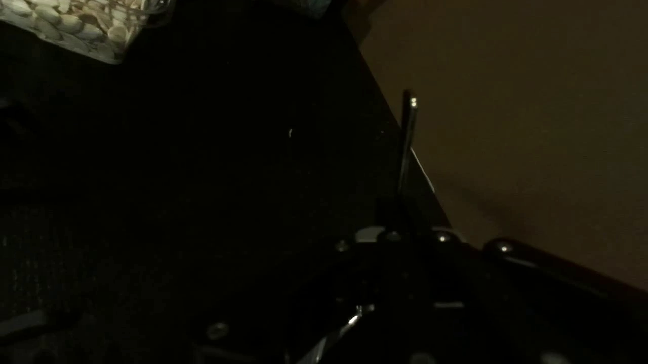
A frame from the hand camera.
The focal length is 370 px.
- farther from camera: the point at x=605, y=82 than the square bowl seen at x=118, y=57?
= yes
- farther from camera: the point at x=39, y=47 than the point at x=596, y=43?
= no
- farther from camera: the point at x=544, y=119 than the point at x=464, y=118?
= no
